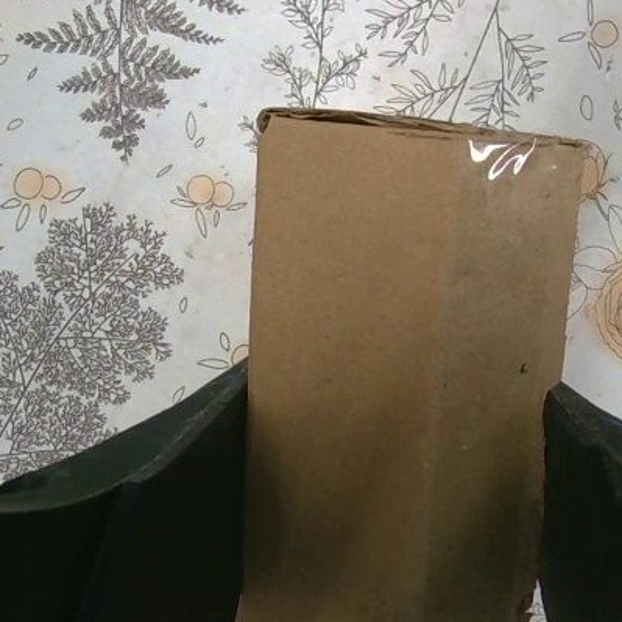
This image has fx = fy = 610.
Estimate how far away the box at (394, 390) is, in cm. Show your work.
Physical size ≈ 5.6 cm
Edge pixels: (250, 382), (542, 399)
Apparent size = sqrt((542 - 250)^2 + (399 - 382)^2) = 292 px
Depth = focal length * physical size / apparent size = 610 * 5.6 / 292 = 11.7 cm
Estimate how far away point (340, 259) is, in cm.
11.4
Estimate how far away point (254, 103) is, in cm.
20.9
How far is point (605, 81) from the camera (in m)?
0.211
